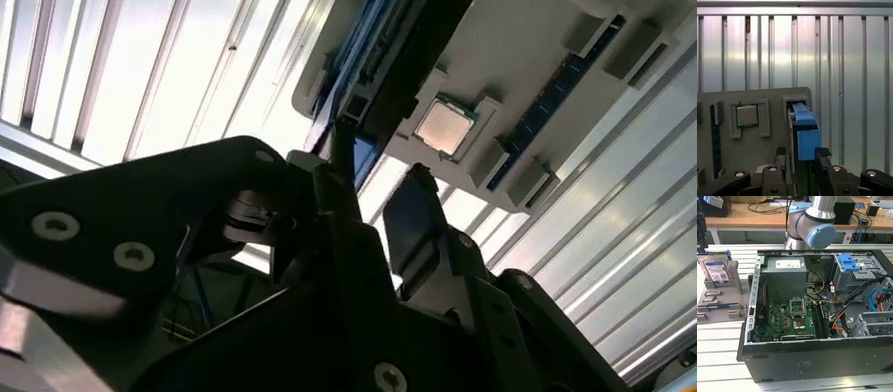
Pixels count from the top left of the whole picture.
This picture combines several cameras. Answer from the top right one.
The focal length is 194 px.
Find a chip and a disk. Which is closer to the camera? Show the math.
Chip: pixel (746, 115), depth ≈ 31.0 cm
Disk: pixel (804, 125), depth ≈ 17.2 cm
Compare the depths: 17.2 < 31.0
Answer: disk
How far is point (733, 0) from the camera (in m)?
0.33
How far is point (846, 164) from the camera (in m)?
0.33
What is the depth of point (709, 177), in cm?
31.5
